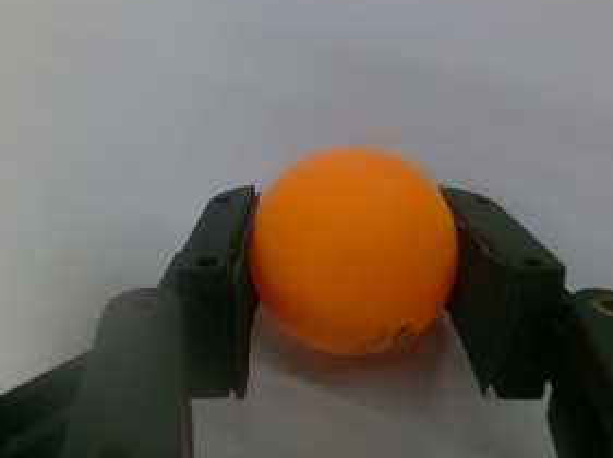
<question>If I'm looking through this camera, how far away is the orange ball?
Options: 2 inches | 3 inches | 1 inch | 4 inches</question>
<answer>3 inches</answer>
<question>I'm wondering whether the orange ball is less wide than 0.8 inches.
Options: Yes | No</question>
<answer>No</answer>
